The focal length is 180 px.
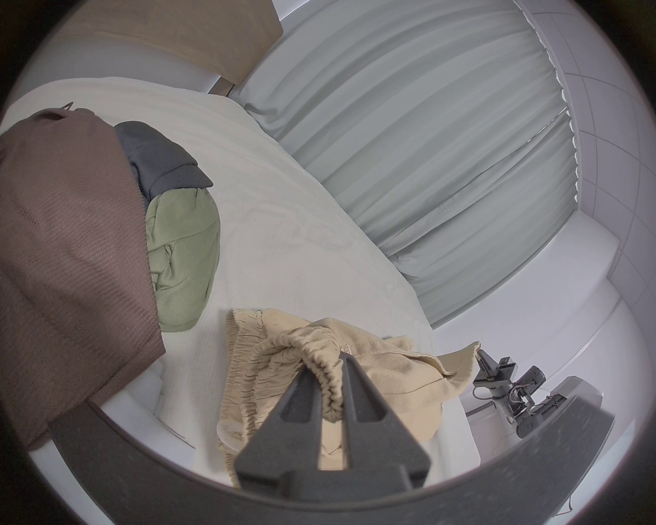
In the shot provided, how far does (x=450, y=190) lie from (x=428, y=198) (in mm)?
172

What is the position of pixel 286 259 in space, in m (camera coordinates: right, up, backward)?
(-0.068, 0.005, -0.286)

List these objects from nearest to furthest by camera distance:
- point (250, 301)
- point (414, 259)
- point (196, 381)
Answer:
point (196, 381), point (250, 301), point (414, 259)

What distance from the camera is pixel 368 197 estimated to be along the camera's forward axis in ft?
3.56

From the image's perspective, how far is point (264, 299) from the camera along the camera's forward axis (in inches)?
8.07

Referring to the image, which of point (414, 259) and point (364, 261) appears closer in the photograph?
point (364, 261)

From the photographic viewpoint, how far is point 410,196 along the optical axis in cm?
108.1

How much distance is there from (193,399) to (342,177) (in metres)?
1.12

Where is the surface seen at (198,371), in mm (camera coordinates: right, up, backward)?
(-101, -85, -106)

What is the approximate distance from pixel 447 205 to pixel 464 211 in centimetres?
17.4

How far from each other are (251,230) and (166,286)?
0.17 m

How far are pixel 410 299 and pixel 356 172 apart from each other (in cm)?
86.9

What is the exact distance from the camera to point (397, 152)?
897 mm

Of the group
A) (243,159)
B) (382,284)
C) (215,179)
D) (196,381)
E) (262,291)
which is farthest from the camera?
(382,284)

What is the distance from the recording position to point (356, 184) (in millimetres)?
1020

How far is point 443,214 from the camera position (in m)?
1.09

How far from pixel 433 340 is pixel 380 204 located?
929 mm

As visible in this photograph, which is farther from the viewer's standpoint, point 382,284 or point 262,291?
point 382,284

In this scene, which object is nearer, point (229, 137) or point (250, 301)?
point (250, 301)

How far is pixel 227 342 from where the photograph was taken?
0.454ft

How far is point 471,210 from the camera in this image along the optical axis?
1067 mm

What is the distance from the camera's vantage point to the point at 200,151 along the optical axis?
0.813ft

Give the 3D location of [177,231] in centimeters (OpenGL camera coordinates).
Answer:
(-12.5, 2.6, -11.8)
